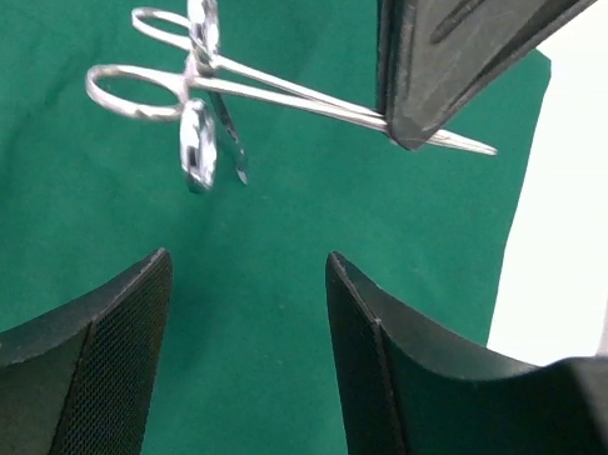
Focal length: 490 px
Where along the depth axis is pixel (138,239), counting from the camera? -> Relative to the camera, pixel (138,239) sits at a depth of 9.9 in.
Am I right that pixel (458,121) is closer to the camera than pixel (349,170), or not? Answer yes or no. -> no
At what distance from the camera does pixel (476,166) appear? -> The z-distance from the camera to pixel (476,166) is 14.0 in.
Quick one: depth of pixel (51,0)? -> The camera depth at pixel (51,0) is 10.6 in.
